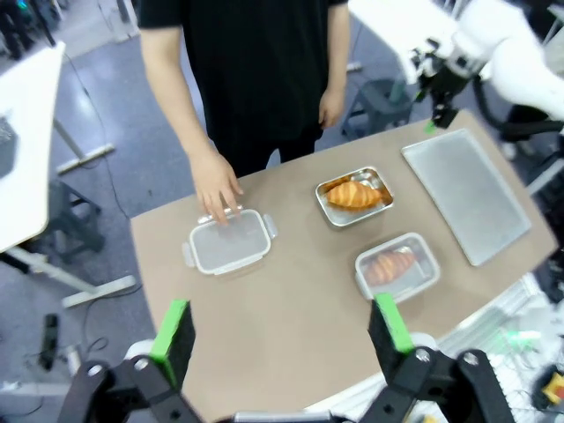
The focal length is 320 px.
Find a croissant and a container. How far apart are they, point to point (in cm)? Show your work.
Croissant: at (351, 194), depth ~ 79.0 cm
Container: at (408, 282), depth ~ 73.7 cm
Difference across the image ~ 25.9 cm
Depth difference = 79.0 - 73.7 = 5.3 cm
Straight-line distance = sqrt(difference across the image**2 + depth difference**2) = sqrt(25.9**2 + 5.3**2) = 26.4 cm
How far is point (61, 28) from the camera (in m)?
2.81
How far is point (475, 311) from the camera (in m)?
0.70
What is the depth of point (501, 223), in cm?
81.0
